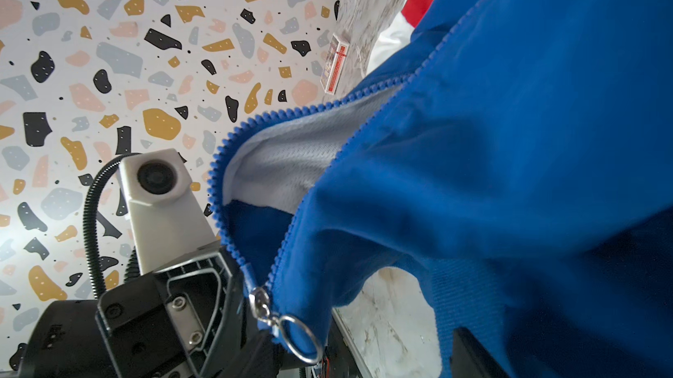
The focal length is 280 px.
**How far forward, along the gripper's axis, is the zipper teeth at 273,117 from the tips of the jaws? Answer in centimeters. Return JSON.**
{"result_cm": 3}

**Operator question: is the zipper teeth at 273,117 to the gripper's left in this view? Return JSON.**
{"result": true}

